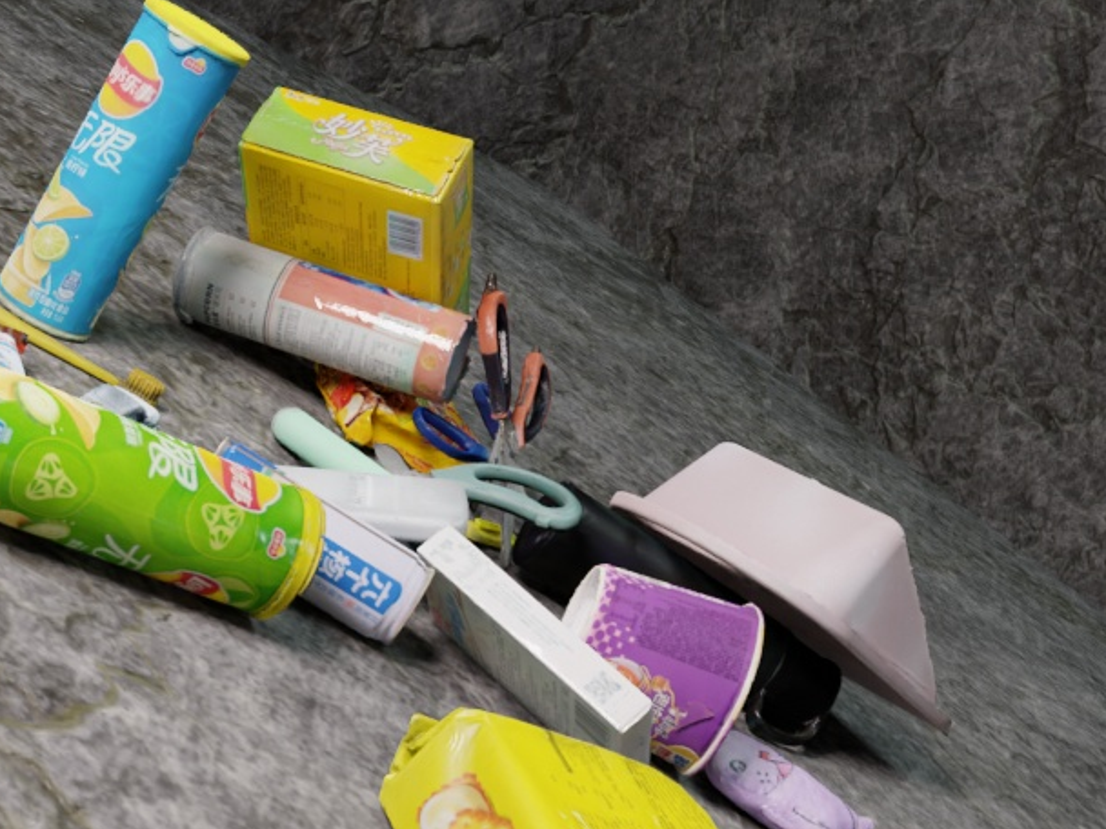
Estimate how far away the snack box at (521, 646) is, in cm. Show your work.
Edge pixels: (418, 549), (650, 755)
Physical span across the line of sight ≈ 17.1 cm
Span in pixels = √((650 − 418)² + (755 − 549)²) = 310 px
Focal length ≈ 1670 px
Distance from the camera = focal length × physical span ÷ span in pixels = 1670 × 17.1 ÷ 310 = 92.1 cm
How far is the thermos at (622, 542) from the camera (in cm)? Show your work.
Edge pixels: (525, 527), (825, 721)
Physical span across the line of sight ≈ 24.6 cm
Span in pixels = √((825 − 525)² + (721 − 527)²) = 357 px
Distance from the camera = focal length × physical span ÷ span in pixels = 1670 × 24.6 ÷ 357 = 115.1 cm
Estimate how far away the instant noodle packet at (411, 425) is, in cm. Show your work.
Edge pixels: (318, 392), (486, 447)
Physical span across the line of sight ≈ 13.3 cm
Span in pixels = √((486 − 318)² + (447 − 392)²) = 177 px
Distance from the camera = focal length × physical span ÷ span in pixels = 1670 × 13.3 ÷ 177 = 125.5 cm
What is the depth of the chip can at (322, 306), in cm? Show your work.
Edge pixels: (176, 267), (466, 363)
Physical span across the line of sight ≈ 22.2 cm
Span in pixels = √((466 − 176)² + (363 − 267)²) = 305 px
Distance from the camera = focal length × physical span ÷ span in pixels = 1670 × 22.2 ÷ 305 = 121.6 cm
